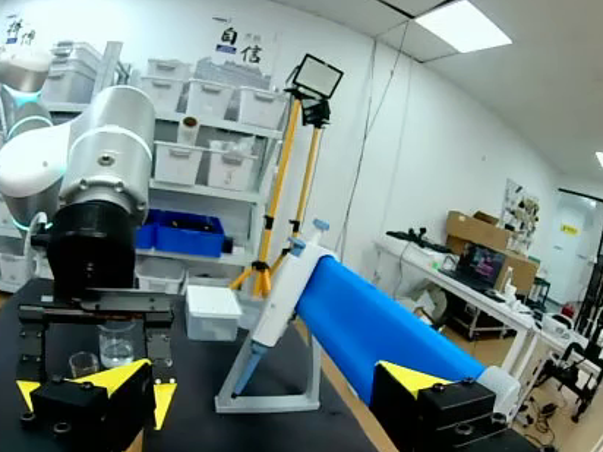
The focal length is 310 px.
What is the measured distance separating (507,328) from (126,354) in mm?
3769

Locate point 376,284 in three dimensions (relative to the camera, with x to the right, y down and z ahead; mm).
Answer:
(749, 560, 2947)

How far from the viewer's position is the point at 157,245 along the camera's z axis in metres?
1.684

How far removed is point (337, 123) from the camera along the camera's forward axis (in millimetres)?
2537

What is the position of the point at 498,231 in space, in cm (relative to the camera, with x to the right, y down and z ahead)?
(230.5, 0.8, 307.9)

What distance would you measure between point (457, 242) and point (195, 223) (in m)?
2.663

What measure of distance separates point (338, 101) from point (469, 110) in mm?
1735

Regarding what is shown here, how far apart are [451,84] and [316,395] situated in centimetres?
349.8

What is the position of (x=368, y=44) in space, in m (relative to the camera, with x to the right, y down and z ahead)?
(0.658, -1.694, 2.484)

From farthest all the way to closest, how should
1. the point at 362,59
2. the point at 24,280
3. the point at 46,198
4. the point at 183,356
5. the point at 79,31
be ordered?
the point at 362,59 → the point at 79,31 → the point at 24,280 → the point at 183,356 → the point at 46,198

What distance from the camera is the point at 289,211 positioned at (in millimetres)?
2512

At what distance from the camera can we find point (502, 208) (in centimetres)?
353.3

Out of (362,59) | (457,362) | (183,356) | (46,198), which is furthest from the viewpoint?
(362,59)

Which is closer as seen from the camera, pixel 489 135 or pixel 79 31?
pixel 79 31

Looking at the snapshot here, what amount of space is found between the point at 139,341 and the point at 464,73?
3410 mm

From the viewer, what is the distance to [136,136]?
287 millimetres

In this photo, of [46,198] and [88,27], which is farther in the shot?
[88,27]

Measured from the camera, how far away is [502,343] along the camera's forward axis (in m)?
2.733

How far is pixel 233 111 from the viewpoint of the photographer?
1867 mm

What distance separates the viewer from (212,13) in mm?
1996

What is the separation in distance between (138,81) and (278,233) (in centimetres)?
165.7

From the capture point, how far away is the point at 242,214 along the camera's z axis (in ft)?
7.987

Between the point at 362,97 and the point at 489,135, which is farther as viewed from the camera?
the point at 489,135
